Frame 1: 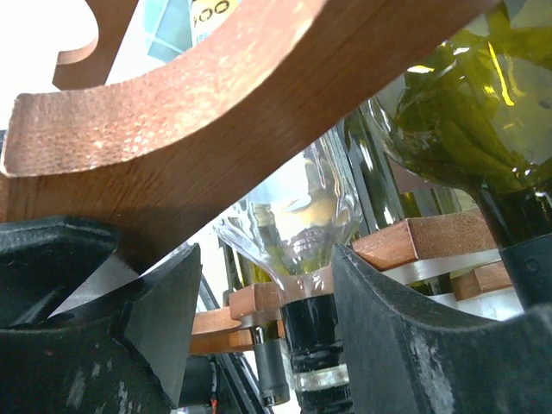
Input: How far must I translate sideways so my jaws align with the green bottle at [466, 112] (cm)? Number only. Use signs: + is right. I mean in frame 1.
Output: 5.7
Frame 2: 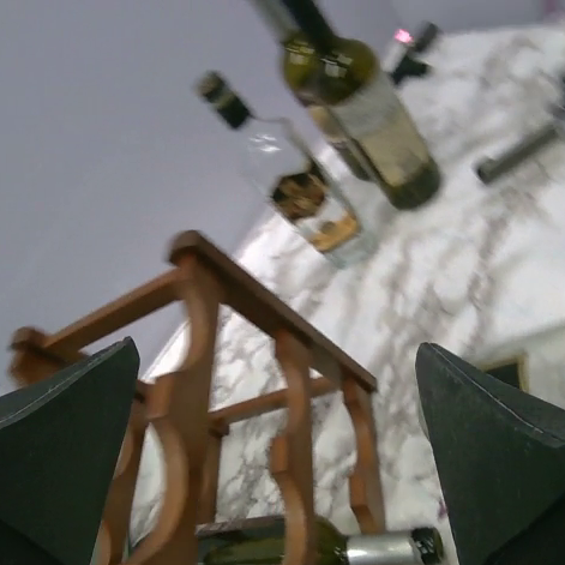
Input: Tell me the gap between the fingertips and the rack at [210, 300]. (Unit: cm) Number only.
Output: 17.7
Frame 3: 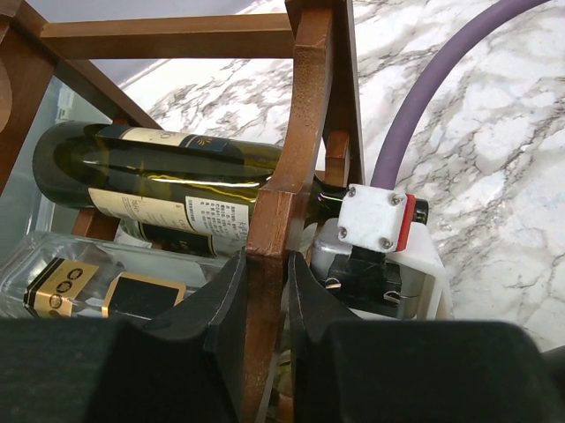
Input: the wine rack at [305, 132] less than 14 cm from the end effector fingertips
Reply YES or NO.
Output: YES
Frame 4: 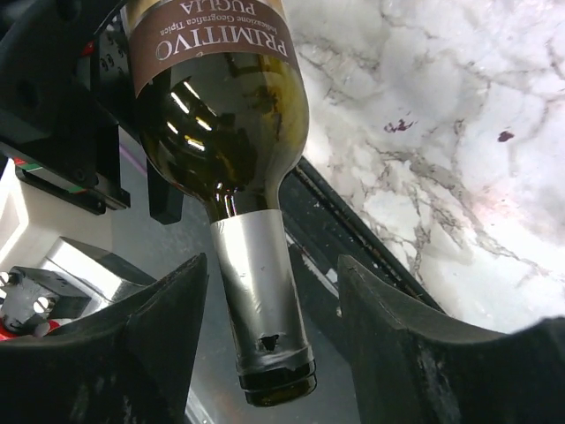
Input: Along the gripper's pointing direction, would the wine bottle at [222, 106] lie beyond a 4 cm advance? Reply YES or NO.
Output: NO
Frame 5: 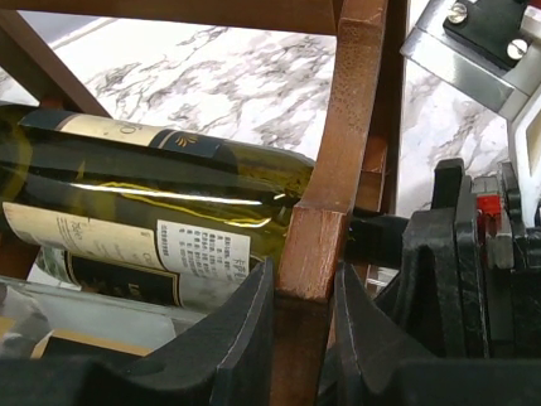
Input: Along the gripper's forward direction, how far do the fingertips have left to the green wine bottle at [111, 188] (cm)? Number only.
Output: 8.0
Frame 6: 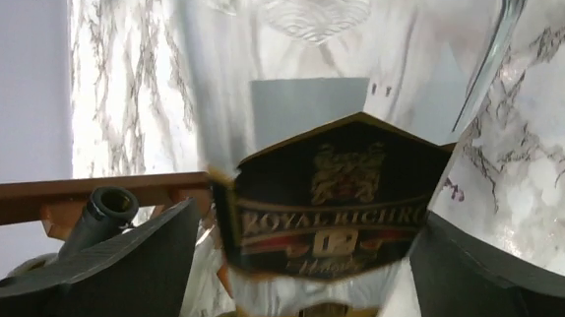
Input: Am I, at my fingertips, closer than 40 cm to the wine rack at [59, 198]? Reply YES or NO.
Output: YES
